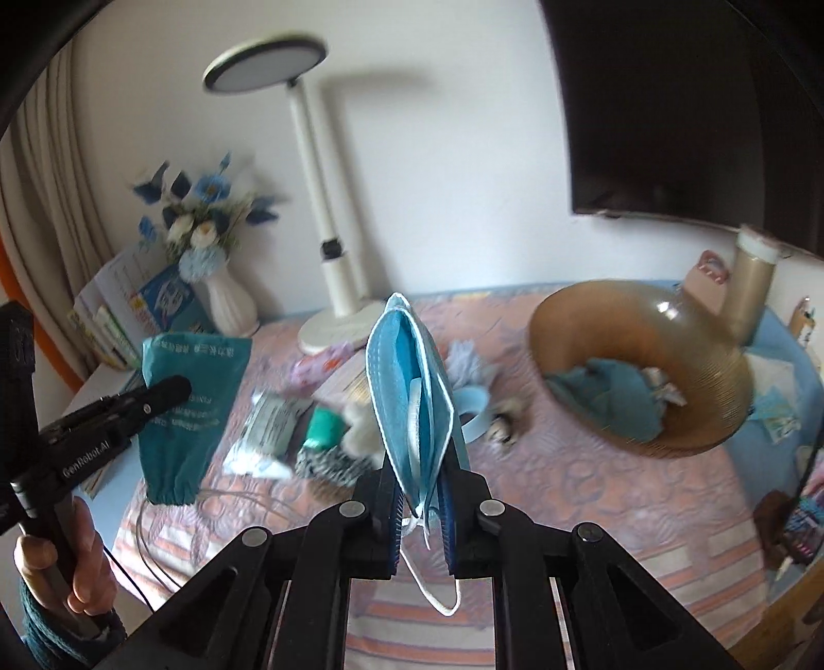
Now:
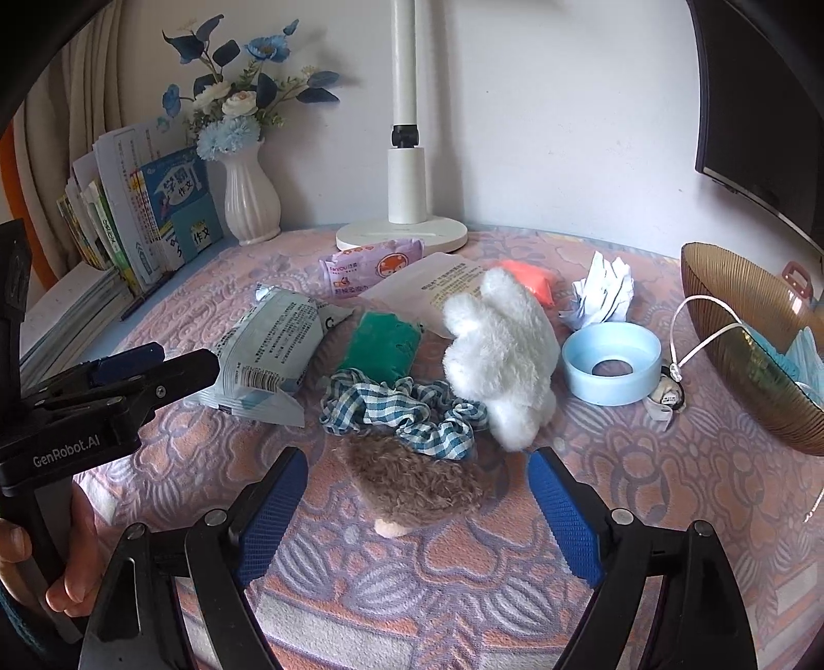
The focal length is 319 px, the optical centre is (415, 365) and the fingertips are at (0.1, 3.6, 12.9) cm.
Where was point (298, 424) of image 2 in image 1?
[288, 477]
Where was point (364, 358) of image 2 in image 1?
[315, 439]
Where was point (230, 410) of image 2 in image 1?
[252, 474]
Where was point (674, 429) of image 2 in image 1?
[514, 452]
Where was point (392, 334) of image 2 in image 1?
[328, 423]
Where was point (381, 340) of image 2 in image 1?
[323, 427]
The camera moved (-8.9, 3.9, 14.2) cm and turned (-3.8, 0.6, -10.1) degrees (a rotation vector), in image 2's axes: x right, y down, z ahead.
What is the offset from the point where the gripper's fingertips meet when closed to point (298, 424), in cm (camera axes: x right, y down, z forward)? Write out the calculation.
Match in image 1: (288, 477)
Lens distortion: too large to triangulate
Depth by eye: about 16.6 cm
Right of the camera: about -6.5 cm
Down from the camera: about 3.3 cm
From the fingertips = (right, down, depth) - fingertips = (-6.5, 3.3, 16.6) - (0.1, 3.6, 12.9) = (-6.6, -0.3, 3.7) cm
If I closed now, would that point be between the fingertips? no
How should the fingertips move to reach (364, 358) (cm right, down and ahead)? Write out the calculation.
Match in image 1: (315, 439)
Lens distortion: too large to triangulate
Depth by eye: about 17.7 cm
Right of the camera = (x - centre x) * depth / focal length = (364 - 415) * 17.7 / 319 = -2.8 cm
Down from the camera = (y - centre y) * depth / focal length = (358 - 365) * 17.7 / 319 = -0.4 cm
From the fingertips = (right, down, depth) - fingertips = (-2.8, -0.4, 17.7) - (0.1, 3.6, 12.9) = (-2.9, -4.0, 4.8) cm
If I closed now, would that point be between the fingertips? no
